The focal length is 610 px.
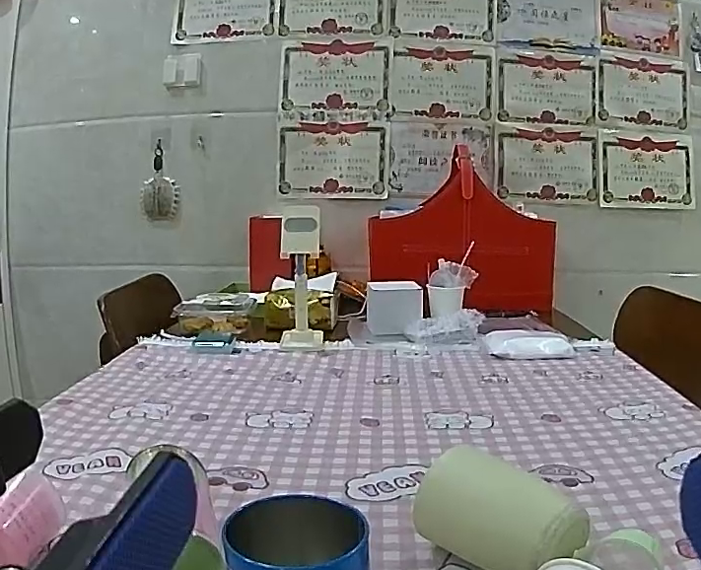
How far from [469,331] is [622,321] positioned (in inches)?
15.90

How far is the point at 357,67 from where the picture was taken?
1.452 m

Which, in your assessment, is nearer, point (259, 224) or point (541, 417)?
point (541, 417)

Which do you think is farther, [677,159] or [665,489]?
[677,159]

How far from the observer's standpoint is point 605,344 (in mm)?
987

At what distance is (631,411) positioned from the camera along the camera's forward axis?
26.34 inches

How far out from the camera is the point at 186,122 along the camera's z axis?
149.6cm

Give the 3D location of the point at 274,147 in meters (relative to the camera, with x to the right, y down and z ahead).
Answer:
(-0.194, -0.341, 1.492)

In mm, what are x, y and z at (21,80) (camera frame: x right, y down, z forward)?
(-969, -578, 1508)

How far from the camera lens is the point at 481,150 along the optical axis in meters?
1.462

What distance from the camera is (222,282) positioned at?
154.8 centimetres

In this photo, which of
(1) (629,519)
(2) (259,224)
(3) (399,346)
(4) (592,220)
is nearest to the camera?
(1) (629,519)

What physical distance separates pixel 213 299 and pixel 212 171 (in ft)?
1.619

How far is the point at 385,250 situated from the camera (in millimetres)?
1327

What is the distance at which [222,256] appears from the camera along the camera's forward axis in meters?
1.539

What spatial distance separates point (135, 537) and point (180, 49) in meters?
1.581

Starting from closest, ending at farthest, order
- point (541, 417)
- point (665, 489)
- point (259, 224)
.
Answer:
point (665, 489), point (541, 417), point (259, 224)

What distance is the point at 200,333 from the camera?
1065 millimetres

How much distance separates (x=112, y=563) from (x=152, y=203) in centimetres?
154.8

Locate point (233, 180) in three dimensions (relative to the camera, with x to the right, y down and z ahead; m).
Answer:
(-0.300, -0.260, 1.510)

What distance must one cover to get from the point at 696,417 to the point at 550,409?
18.2cm

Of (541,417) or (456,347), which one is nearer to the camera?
(541,417)

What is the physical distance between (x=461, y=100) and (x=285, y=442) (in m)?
1.088
